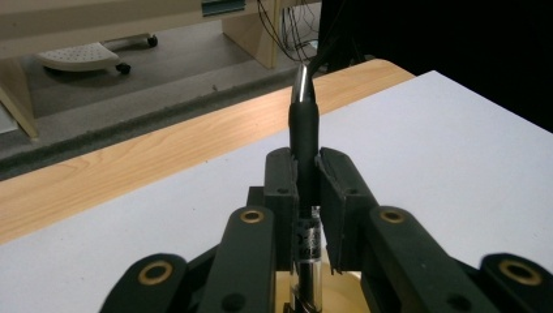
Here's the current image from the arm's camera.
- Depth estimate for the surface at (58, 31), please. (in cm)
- Approximately 101.0 cm
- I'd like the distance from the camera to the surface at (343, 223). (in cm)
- Approximately 7.5 cm
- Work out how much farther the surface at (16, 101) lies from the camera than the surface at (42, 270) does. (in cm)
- Approximately 88.9 cm
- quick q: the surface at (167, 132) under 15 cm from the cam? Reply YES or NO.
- NO
